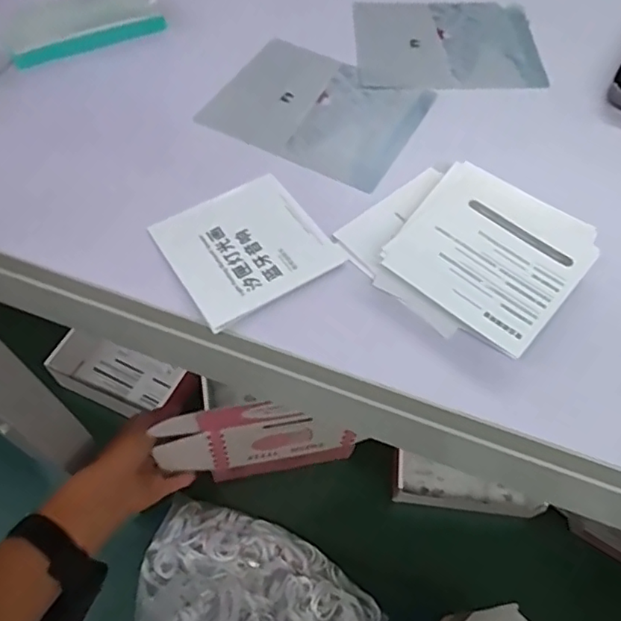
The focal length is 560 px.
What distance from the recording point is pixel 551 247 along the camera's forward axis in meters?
0.249

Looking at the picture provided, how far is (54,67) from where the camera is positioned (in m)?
0.320

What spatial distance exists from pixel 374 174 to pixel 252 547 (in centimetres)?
40.5

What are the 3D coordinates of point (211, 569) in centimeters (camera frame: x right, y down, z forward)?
(-9.4, 24.6, 53.6)

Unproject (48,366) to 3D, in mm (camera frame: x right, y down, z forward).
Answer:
(-310, 67, 668)

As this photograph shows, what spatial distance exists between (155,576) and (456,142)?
47.6 centimetres

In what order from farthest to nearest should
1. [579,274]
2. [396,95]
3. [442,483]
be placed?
[442,483], [396,95], [579,274]

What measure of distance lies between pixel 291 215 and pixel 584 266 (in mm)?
133

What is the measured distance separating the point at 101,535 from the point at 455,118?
402 millimetres

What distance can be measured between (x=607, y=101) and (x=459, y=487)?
0.461 m

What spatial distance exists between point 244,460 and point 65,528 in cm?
19.8

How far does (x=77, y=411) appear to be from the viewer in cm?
70.5

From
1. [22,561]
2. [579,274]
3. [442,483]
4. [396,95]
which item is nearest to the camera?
[579,274]

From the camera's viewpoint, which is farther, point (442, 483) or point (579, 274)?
point (442, 483)

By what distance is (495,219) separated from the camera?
0.843ft

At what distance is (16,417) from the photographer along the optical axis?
0.427 m

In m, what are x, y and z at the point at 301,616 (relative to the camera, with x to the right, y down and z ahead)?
(-0.008, 0.284, 0.524)

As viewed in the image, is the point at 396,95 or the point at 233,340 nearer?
the point at 233,340

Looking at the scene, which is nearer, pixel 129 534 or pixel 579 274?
pixel 579 274

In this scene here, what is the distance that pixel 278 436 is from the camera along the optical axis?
560 mm

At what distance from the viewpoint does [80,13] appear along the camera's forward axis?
0.336m

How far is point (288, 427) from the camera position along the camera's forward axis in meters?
0.537

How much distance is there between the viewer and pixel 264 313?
0.244 meters
